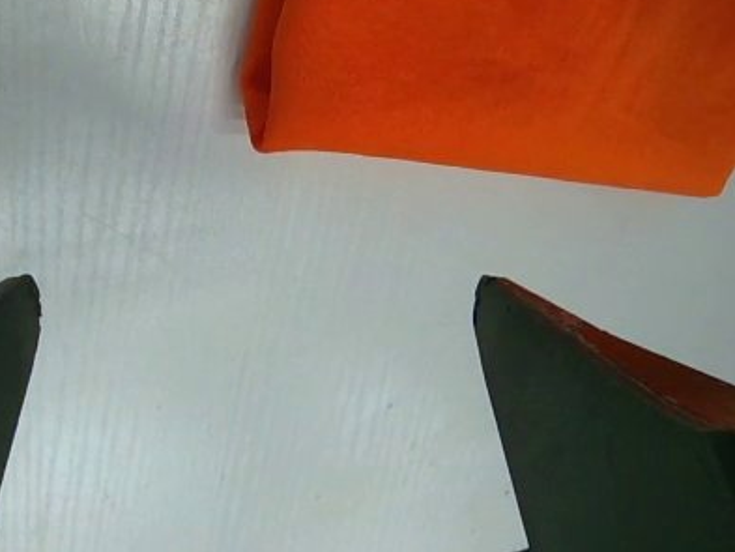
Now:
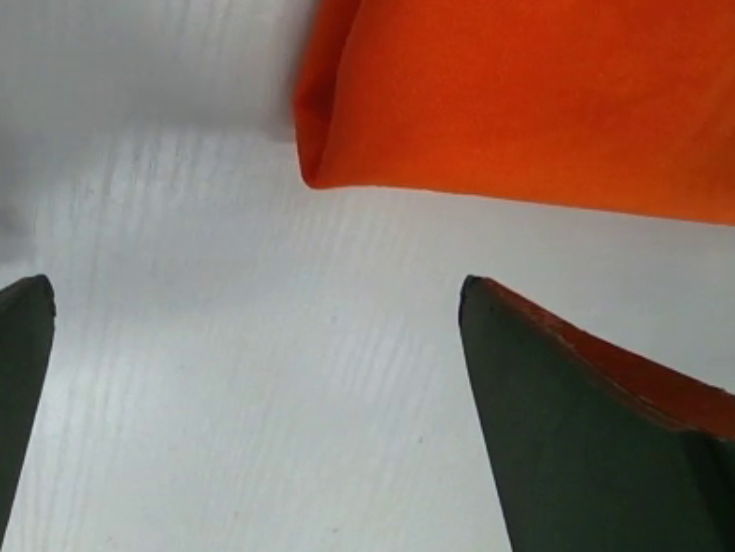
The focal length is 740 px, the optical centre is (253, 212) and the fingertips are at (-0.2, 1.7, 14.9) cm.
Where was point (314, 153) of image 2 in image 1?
[259, 124]
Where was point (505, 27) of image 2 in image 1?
[410, 9]
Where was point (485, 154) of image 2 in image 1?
[406, 121]
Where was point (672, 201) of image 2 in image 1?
[582, 165]
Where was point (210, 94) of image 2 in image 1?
[169, 82]
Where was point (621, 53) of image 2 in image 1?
[514, 29]
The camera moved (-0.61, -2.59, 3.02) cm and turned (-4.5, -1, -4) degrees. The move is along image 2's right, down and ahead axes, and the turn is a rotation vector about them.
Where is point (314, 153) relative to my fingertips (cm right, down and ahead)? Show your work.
Match in image 1: (259, 124)
Lens distortion: small
Corrected for the turn = (259, 124) rotated by (4.5, 1, 4) degrees = (280, 65)
Shift in y = 65 - 153 = -88 px
Pixels from centre = 65 - 212 = -147 px
Depth = (focal length · move down - pixels from centre · move ahead) / shift = (740 · (-2.59) - (-147) · 3.02) / (-88) = (-1916.6 - (-443.94)) / (-88) = -1472.66 / (-88) = 16.7 cm
Right of the camera = (x - centre x) · depth / focal length = (314 - 253) · 16.7 / 740 = 1.4 cm
Down from the camera = (y - centre y) · depth / focal length = (153 - 212) · 16.7 / 740 = -1.3 cm
From the fingertips = (right, down, depth) - fingertips = (1.4, -1.3, 16.7) - (-0.2, 1.7, 14.9) = (1.6, -3.0, 1.8) cm
Would the fingertips close on that exact spot? no
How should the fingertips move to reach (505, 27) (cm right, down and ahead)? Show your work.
Match in image 1: (410, 9)
Lens distortion: small
Corrected for the turn = (410, 9) rotated by (4.5, 1, 4) degrees = (444, -44)
Shift in y = -44 - 27 = -71 px
Pixels from centre = -44 - 212 = -256 px
Depth = (focal length · move down - pixels from centre · move ahead) / shift = (740 · (-2.59) - (-256) · 3.02) / (-71) = (-1916.6 - (-773.12)) / (-71) = -1143.48 / (-71) = 16.1 cm
Right of the camera = (x - centre x) · depth / focal length = (505 - 253) · 16.1 / 740 = 5.5 cm
Down from the camera = (y - centre y) · depth / focal length = (27 - 212) · 16.1 / 740 = -4.0 cm
From the fingertips = (right, down, depth) - fingertips = (5.5, -4.0, 16.1) - (-0.2, 1.7, 14.9) = (5.7, -5.7, 1.2) cm
Would the fingertips close on that exact spot? no
